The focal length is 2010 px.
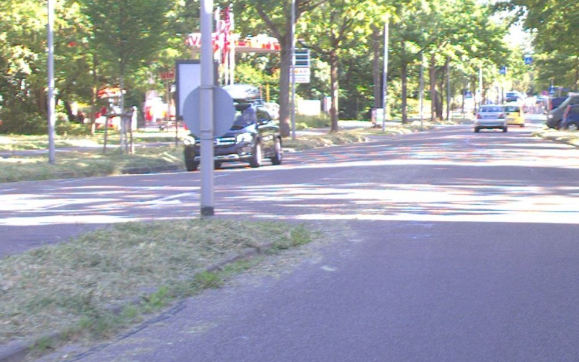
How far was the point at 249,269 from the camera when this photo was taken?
17.4 m

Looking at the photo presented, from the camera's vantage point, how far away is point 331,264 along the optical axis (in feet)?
59.5

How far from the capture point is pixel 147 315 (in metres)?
13.8

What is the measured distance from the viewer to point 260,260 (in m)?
18.1

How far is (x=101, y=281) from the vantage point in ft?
49.9

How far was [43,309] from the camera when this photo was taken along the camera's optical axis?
43.8 feet

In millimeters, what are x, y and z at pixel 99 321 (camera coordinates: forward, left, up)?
(12984, 1218, -891)

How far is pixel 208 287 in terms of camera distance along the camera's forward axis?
15.6 metres

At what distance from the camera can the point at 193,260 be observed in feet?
56.8

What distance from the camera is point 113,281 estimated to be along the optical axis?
15206 mm

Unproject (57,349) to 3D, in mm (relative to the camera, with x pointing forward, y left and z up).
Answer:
(12093, 1386, -1001)
